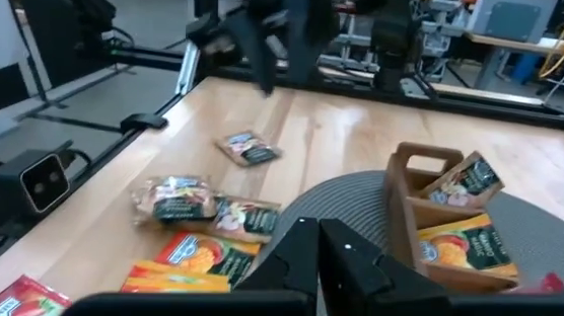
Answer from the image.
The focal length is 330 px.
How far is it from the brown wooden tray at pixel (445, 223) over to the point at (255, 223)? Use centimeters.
It's about 17.7 centimeters.
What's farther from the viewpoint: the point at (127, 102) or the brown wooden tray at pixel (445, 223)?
The farther one is the point at (127, 102).
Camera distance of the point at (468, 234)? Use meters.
Somewhere near 0.275 meters.
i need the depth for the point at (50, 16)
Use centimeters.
237.7 centimeters from the camera.
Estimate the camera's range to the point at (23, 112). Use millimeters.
Roughly 2157 millimeters from the viewpoint.
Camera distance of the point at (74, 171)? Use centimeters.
I'd say 36.7 centimeters.
